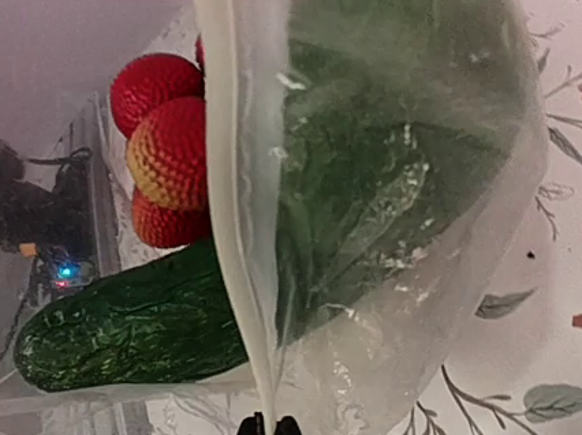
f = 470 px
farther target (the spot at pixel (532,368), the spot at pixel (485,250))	the spot at pixel (485,250)
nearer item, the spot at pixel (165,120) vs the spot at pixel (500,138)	the spot at pixel (165,120)
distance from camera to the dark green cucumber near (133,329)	12.2 cm
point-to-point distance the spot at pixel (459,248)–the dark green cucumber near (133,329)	12.1 cm
